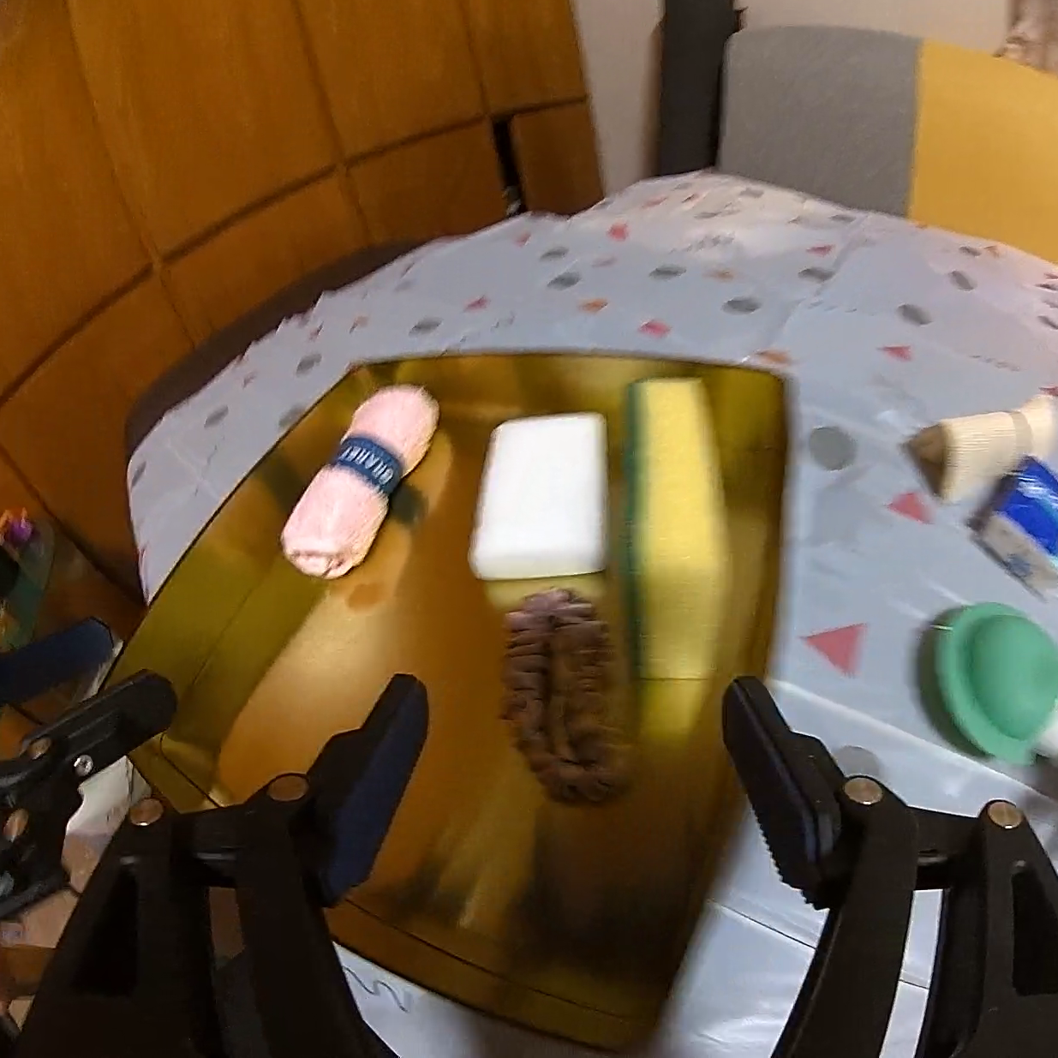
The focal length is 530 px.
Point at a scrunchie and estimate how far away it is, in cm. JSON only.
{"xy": [565, 699], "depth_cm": 17.9}
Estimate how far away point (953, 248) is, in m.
0.535
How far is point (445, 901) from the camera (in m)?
0.153
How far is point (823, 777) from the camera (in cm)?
7.5
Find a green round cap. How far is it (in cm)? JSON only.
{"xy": [998, 682], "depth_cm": 14.4}
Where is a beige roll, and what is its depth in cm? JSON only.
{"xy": [989, 446], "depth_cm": 20.9}
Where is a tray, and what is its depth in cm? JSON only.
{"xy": [278, 630], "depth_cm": 24.6}
